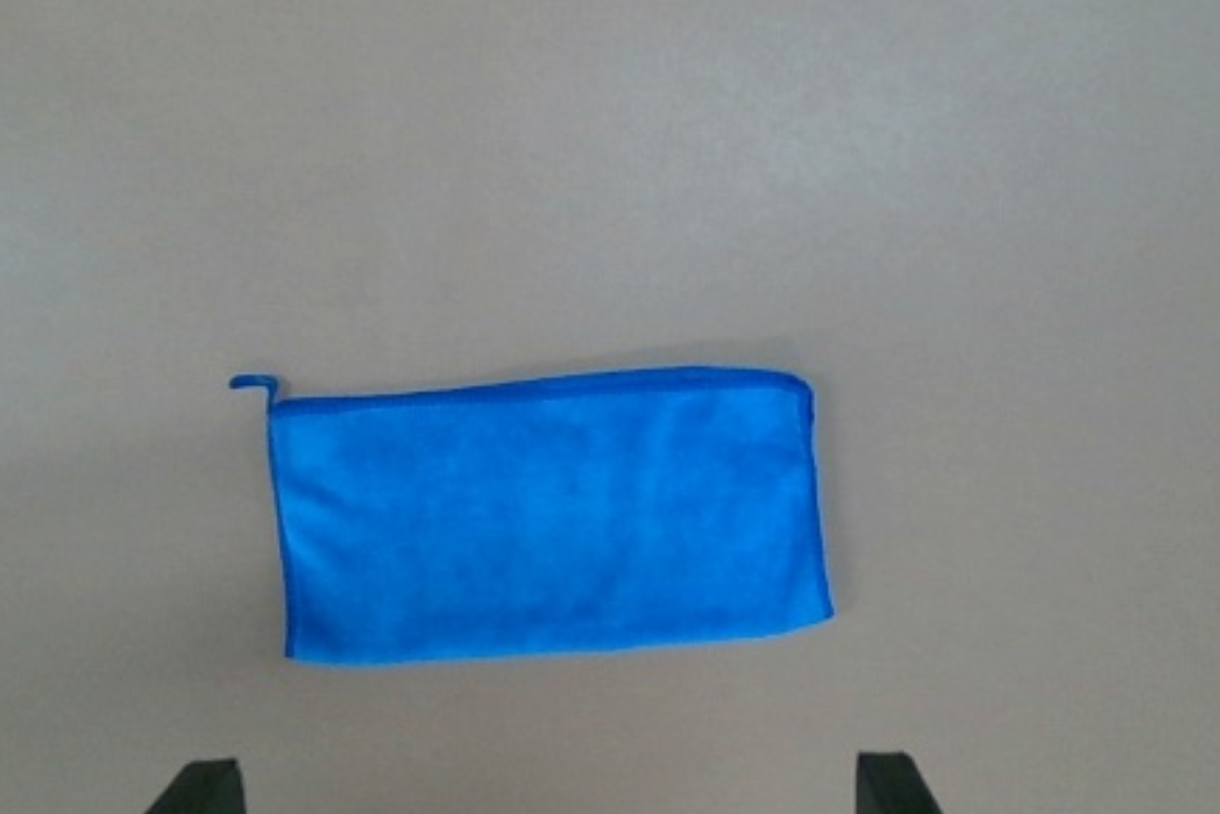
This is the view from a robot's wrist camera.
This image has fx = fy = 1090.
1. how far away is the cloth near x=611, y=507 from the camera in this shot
58.7 cm.
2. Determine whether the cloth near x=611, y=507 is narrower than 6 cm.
Nope.
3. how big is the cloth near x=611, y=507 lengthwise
29.2 cm.
